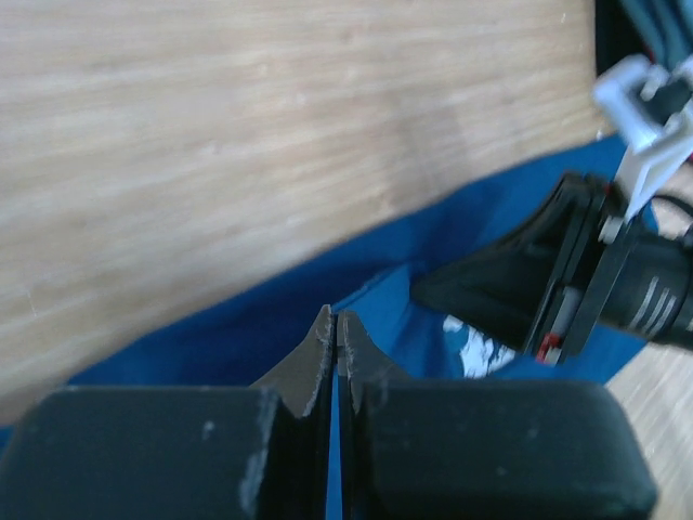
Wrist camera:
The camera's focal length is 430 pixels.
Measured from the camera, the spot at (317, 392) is 3 inches away.
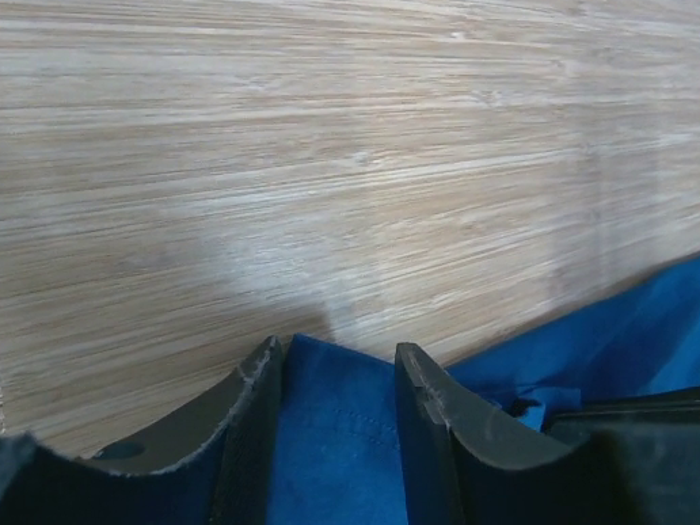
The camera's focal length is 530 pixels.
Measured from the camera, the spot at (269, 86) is 6 inches away.
